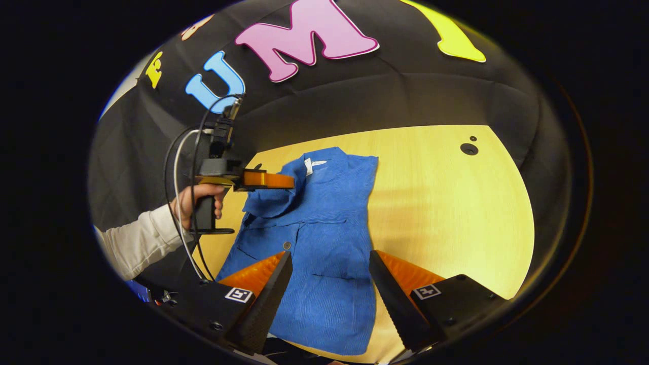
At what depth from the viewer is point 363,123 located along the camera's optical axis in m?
0.525

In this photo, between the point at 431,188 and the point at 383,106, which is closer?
the point at 431,188

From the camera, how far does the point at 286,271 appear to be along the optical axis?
11.7 cm

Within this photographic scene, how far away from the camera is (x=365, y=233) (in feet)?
0.940

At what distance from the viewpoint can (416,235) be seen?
25.2 cm

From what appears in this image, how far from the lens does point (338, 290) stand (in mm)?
228

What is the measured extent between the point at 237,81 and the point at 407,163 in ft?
2.174

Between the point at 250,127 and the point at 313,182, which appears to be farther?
the point at 250,127

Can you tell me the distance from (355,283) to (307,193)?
29.2 centimetres

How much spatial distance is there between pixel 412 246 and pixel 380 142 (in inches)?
14.59

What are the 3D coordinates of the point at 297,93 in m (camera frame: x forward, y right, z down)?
(0.452, -0.092, -0.353)

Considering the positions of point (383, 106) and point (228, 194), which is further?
point (228, 194)

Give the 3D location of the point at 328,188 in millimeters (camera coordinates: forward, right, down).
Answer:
(424, 9, 5)

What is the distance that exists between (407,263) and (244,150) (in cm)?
101.6

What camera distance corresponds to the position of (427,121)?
16.73 inches

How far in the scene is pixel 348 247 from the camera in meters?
0.284

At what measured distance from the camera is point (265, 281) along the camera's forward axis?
3.47 inches

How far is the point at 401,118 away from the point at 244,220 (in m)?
0.625

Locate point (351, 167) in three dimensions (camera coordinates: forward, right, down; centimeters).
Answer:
(43.9, 7.1, -5.9)

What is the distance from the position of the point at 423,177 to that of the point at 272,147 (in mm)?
725

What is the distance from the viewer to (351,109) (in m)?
0.478

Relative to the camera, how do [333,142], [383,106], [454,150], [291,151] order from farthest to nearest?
[291,151] > [333,142] > [383,106] > [454,150]

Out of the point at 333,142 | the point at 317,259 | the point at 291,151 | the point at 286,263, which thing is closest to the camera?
the point at 286,263
